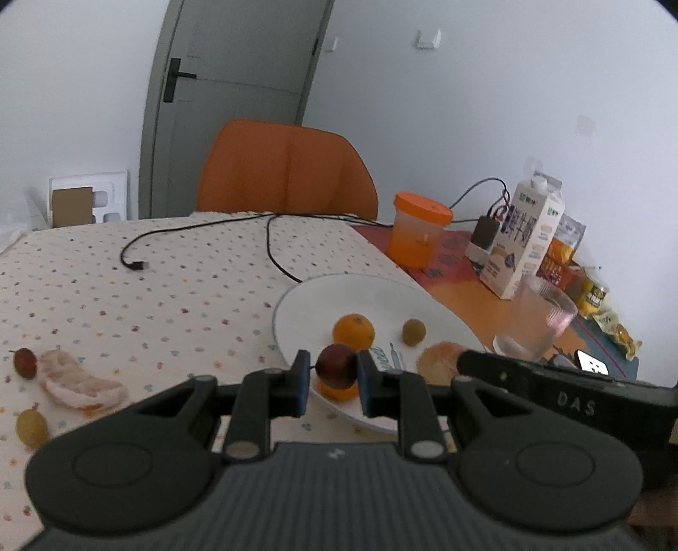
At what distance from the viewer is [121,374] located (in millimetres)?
198

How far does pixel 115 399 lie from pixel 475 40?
3.913 ft

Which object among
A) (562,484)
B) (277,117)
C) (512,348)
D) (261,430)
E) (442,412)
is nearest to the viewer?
(562,484)

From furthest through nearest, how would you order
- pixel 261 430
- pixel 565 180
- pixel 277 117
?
pixel 277 117, pixel 565 180, pixel 261 430

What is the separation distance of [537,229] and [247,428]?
514mm

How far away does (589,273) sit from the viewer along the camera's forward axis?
52.7cm

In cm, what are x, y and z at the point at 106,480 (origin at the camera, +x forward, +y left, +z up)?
(4.0, 4.5, -3.8)

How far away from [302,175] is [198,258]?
47.2 cm

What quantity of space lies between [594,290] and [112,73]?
1.941 m

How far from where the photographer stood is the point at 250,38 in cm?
120.3

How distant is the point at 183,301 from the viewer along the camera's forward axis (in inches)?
11.61

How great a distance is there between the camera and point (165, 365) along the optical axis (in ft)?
0.729

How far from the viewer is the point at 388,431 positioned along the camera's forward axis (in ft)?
0.614

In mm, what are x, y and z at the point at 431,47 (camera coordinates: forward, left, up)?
(852, -339, 835)

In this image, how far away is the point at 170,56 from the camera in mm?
1052

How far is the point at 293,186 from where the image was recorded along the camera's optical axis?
0.769m

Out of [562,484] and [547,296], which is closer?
[562,484]

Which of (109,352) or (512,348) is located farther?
(512,348)

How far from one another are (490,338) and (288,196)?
587 millimetres

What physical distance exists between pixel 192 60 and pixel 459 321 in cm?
160.8

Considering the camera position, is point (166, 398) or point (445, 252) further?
point (445, 252)

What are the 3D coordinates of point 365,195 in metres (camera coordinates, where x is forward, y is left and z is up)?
(0.800, -0.079, 0.228)

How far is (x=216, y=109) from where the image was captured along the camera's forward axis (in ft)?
4.416
